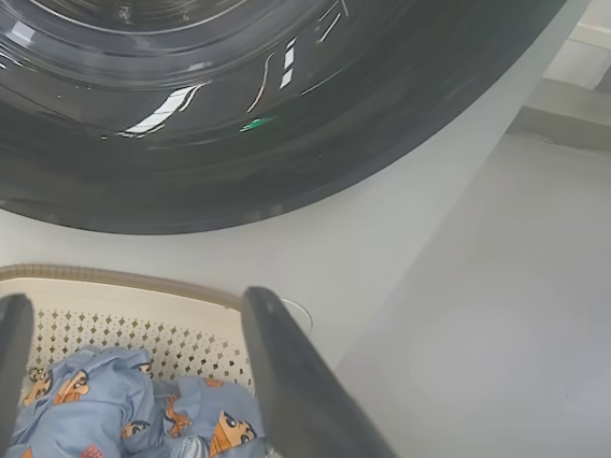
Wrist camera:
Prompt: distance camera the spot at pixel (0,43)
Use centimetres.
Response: Somewhere near 30.3 centimetres.

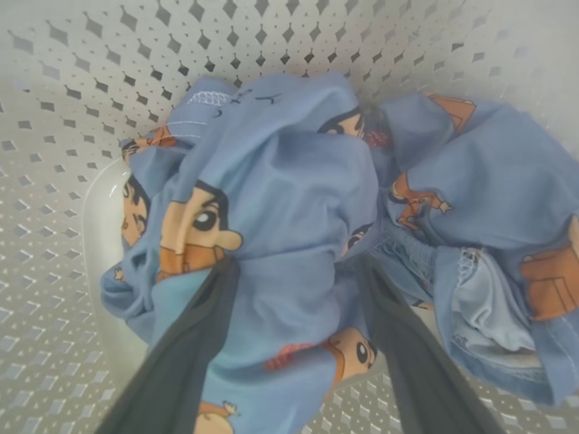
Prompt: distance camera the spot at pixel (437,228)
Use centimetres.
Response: Somewhere near 14.8 centimetres.

